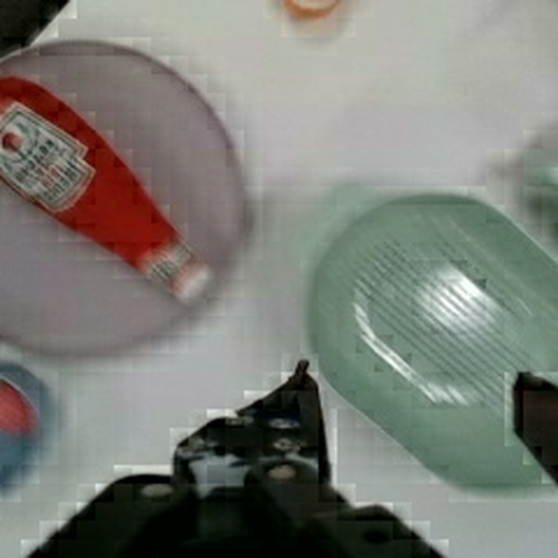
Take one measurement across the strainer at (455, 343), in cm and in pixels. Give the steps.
Actual span ≈ 18.6 cm
Edge pixels: (383, 428), (539, 247)
Apparent span = √((539 - 383)² + (428 - 247)²) = 239 px
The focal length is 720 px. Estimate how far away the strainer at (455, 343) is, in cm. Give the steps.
Depth = focal length · actual span / apparent span = 720 · 18.6 / 239 = 56.0 cm
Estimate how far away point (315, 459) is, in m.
0.118
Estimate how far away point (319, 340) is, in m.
0.561
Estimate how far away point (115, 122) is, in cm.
56.2
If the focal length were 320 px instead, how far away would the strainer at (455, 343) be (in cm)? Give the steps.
Depth = focal length · actual span / apparent span = 320 · 18.6 / 239 = 24.9 cm
